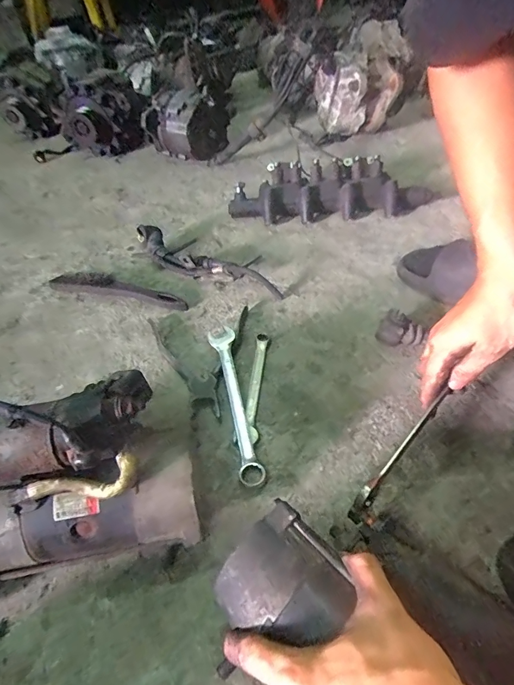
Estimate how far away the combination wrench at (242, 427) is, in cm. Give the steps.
Edges: (219, 328), (255, 487)
Real size across the line of sight ≈ 20.0 cm
Apparent size = √((255 − 219)² + (487 − 328)²) = 163 px
Focal length ≈ 380 px
Depth = focal length × real size ÷ apparent size = 380 × 20.0 ÷ 163 = 46.6 cm
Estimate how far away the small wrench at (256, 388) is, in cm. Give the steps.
Edges: (264, 334), (252, 443)
Real size across the line of sight ≈ 14.2 cm
Apparent size = √((264 − 252)² + (443 − 334)²) = 110 px
Depth = focal length × real size ÷ apparent size = 380 × 14.2 ÷ 110 = 49.1 cm
